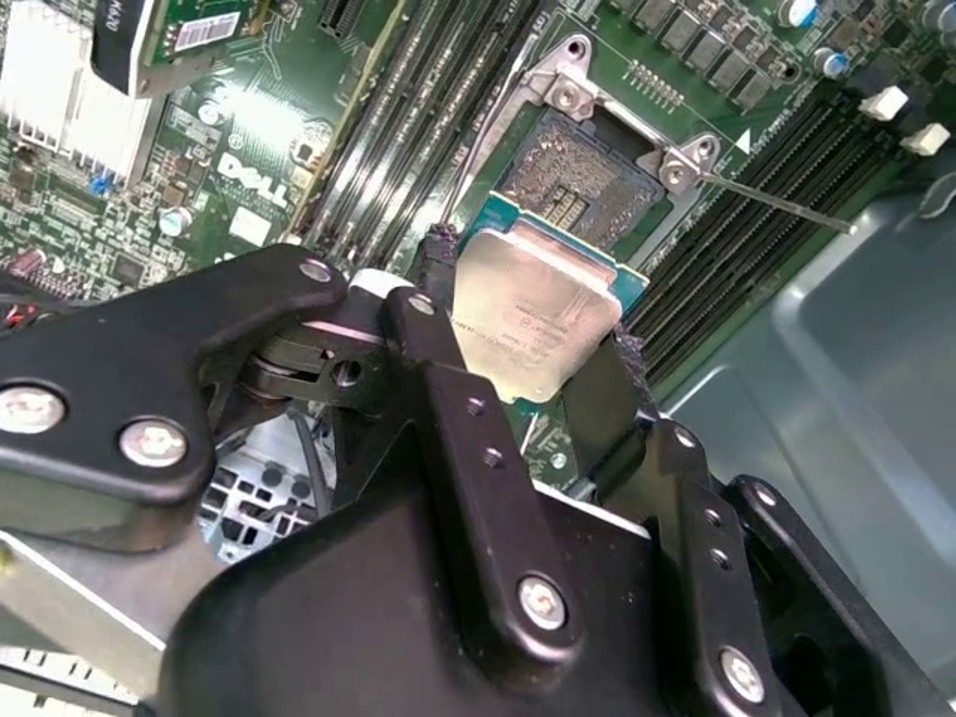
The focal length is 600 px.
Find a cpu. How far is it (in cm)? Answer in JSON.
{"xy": [525, 293], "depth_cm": 14.2}
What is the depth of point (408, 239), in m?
0.223
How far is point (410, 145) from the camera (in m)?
0.203
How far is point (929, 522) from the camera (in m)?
0.147
